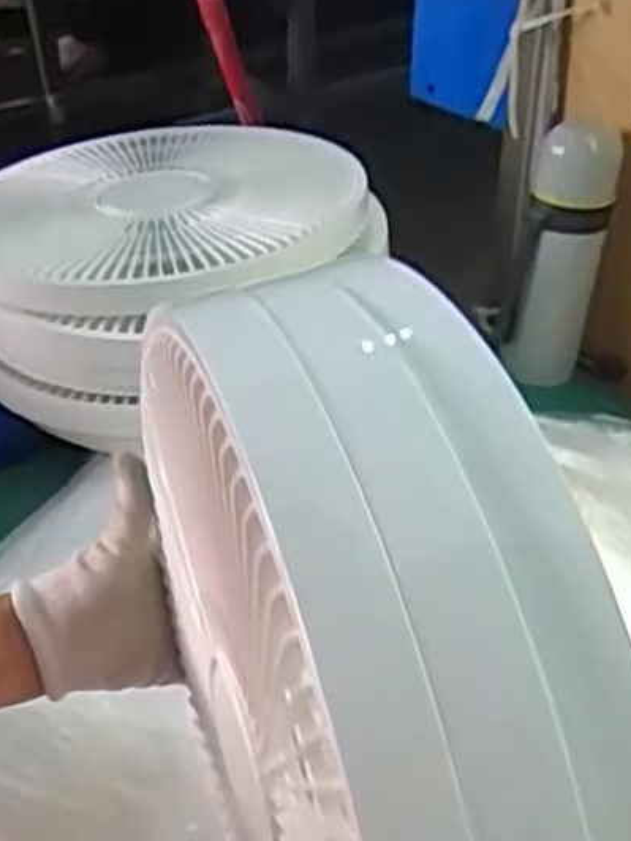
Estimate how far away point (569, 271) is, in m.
0.875
